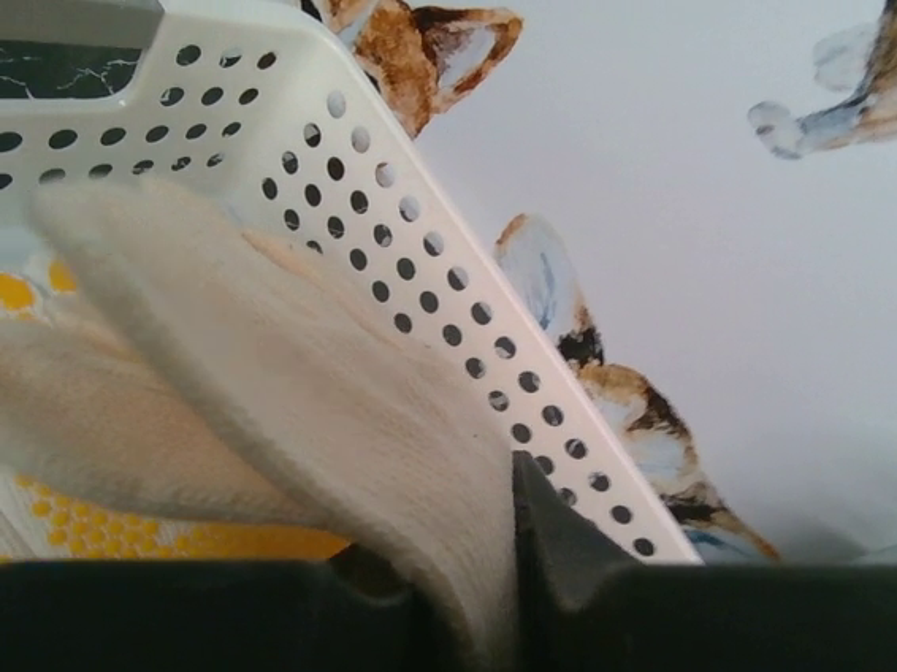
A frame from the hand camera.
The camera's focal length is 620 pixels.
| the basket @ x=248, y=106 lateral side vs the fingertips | Left |
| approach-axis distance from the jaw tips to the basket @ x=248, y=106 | 5.2 in |
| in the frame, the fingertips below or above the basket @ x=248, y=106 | Below |
